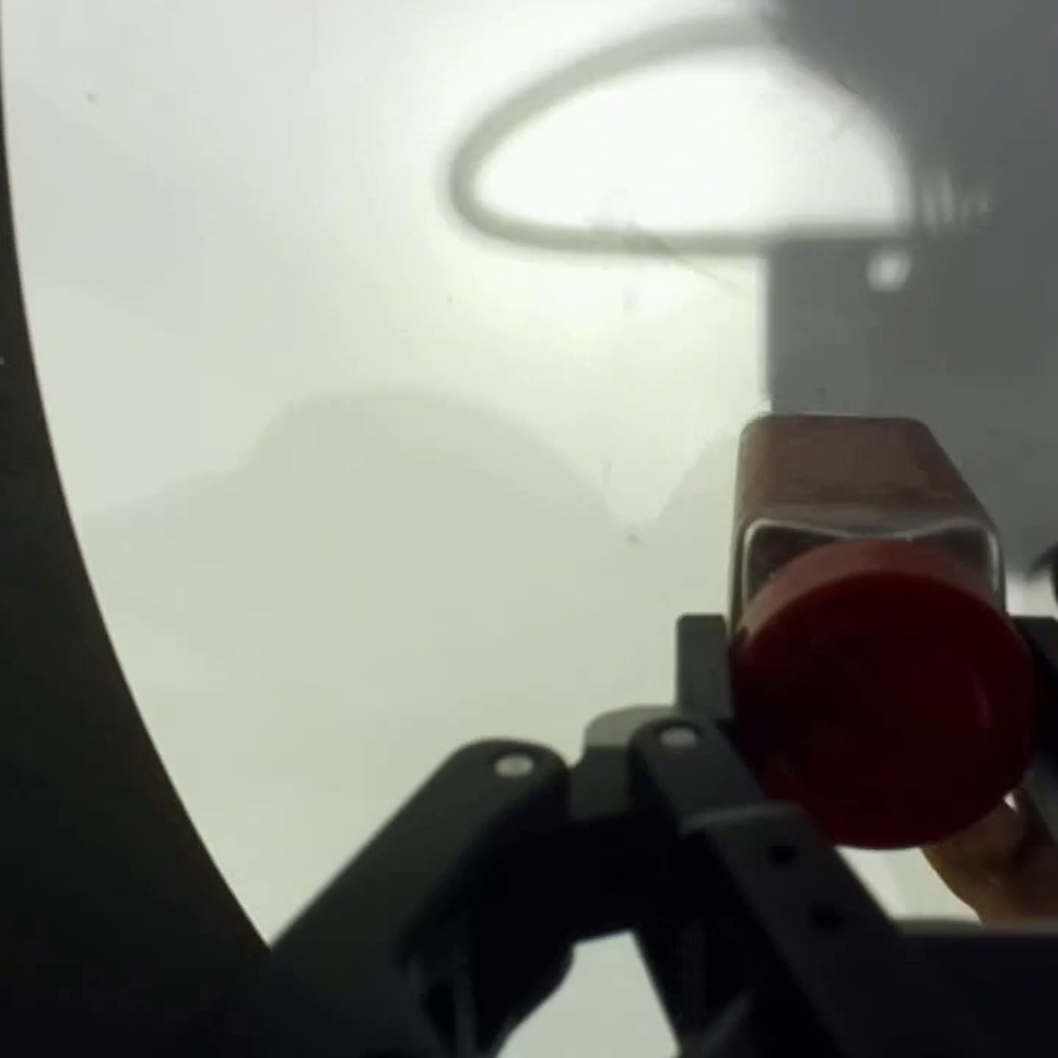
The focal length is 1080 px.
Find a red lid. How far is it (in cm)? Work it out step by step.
Pixel: (882, 656)
Opposite edges: (885, 541), (885, 847)
Apparent size = 847 − 541 = 306 px
True size ≈ 4.6 cm
Distance from the camera = focal length × true size ÷ apparent size = 1080 × 4.6 ÷ 306 = 16.2 cm
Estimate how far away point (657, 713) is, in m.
0.132
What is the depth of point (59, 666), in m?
1.306
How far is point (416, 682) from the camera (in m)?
0.330
